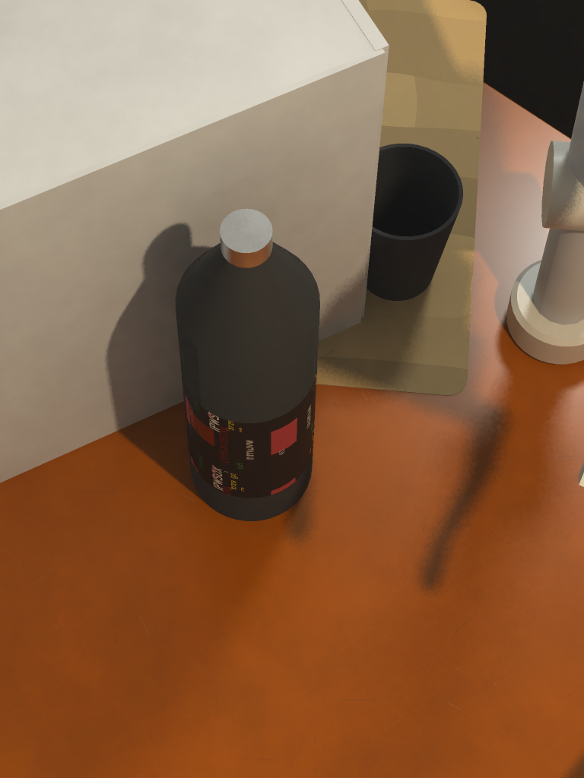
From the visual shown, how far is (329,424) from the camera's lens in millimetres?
1299

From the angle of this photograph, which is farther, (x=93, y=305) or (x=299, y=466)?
(x=299, y=466)

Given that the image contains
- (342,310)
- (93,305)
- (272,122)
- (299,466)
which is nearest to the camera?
(272,122)

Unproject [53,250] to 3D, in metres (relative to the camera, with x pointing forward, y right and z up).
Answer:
(1.060, -0.142, 0.083)

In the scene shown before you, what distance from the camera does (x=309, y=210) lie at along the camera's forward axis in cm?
116.6

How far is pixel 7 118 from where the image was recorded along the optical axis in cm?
103.0

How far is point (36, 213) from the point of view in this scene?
1.020 metres

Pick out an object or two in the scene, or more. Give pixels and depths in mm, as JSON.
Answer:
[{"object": "bottle", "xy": [249, 370], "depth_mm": 1063}]

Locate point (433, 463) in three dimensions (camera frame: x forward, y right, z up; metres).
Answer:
(1.285, 0.103, -0.054)

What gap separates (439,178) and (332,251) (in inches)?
4.79

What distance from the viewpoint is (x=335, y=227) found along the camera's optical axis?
3.939ft

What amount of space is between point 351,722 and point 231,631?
4.10 inches

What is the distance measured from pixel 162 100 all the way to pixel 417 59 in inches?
18.37

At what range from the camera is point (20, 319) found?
1.105 m

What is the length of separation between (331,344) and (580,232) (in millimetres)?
226

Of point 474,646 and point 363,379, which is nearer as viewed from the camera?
point 474,646

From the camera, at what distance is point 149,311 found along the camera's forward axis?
3.852ft

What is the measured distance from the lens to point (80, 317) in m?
1.138
